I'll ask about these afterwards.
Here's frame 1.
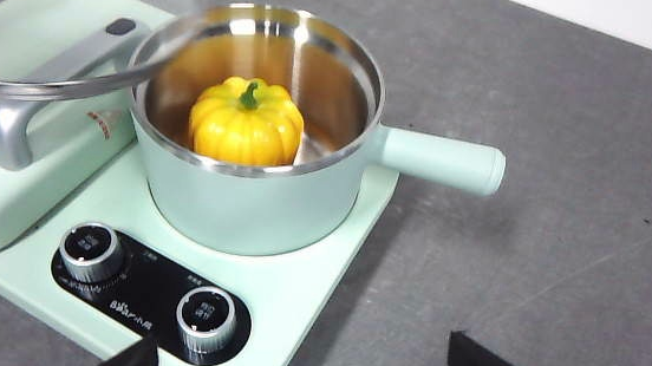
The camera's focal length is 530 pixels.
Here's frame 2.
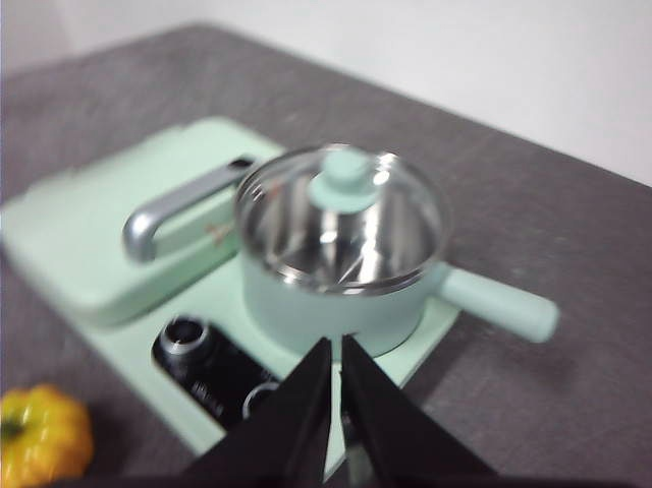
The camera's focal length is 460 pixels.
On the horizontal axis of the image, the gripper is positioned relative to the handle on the left.
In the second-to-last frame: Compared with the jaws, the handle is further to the right in the image.
